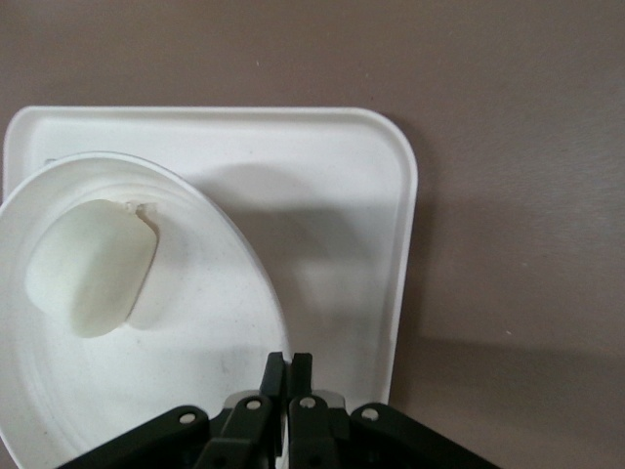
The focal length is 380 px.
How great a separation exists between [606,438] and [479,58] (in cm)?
17.3

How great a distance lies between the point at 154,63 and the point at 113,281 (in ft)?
0.494

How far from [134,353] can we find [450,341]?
161mm

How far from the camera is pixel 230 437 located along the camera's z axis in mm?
97

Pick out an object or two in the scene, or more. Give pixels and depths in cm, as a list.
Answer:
- plate (195, 371): 18.4 cm
- tray (332, 195): 19.9 cm
- bun (89, 278): 16.5 cm

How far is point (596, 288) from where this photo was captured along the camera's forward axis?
15.7cm

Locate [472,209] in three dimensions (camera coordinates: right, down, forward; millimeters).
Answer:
(73, -12, 175)

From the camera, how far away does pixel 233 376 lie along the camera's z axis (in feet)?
0.573

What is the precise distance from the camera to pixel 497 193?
0.559ft

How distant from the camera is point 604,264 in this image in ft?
0.511

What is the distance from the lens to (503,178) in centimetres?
16.9

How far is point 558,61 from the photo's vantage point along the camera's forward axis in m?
0.159

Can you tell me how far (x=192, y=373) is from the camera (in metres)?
0.184

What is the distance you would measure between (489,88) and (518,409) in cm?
14.7

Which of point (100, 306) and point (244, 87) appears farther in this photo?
point (244, 87)

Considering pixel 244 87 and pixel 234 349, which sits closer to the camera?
pixel 234 349

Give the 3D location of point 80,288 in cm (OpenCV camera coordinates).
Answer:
(-10.2, 2.3, 16.3)

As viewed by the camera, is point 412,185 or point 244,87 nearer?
point 412,185
